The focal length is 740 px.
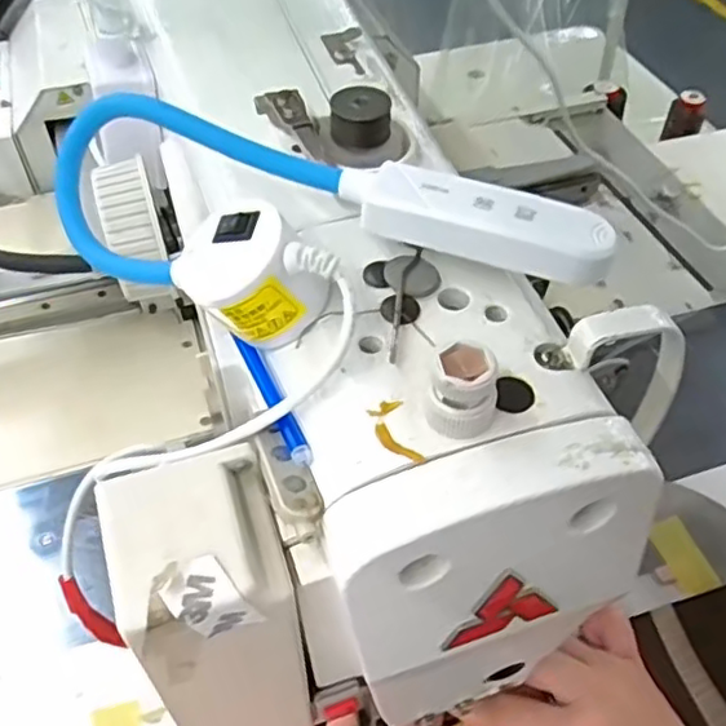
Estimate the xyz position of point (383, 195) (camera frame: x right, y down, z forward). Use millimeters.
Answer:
(6, -52, 230)

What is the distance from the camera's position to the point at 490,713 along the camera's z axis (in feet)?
1.168

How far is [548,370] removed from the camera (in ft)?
0.706

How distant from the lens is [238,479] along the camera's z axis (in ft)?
0.684

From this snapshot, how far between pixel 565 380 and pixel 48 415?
17.00 inches

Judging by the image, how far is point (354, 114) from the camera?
271mm

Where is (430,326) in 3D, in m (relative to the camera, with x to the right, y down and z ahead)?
(0.021, -0.011, 0.226)

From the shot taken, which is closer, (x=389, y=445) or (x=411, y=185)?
(x=389, y=445)

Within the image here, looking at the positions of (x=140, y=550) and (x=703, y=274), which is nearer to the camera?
(x=140, y=550)

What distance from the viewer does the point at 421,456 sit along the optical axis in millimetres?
195

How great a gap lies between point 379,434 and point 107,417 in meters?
0.386

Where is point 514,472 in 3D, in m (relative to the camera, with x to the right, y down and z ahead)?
(0.039, 0.028, 0.193)

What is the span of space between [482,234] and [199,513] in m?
0.114

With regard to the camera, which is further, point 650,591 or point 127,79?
point 650,591

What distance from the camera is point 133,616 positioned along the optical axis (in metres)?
0.177

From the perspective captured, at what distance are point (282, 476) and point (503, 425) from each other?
0.203 feet

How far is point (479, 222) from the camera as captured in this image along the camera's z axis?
0.223 meters

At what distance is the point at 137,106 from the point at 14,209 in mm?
513

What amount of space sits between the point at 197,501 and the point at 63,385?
0.399 meters

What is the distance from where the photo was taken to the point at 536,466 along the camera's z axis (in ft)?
0.634

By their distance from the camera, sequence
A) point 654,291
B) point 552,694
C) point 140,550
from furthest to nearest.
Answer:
1. point 654,291
2. point 552,694
3. point 140,550

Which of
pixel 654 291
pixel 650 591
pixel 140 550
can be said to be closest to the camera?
pixel 140 550

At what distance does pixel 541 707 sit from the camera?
345mm
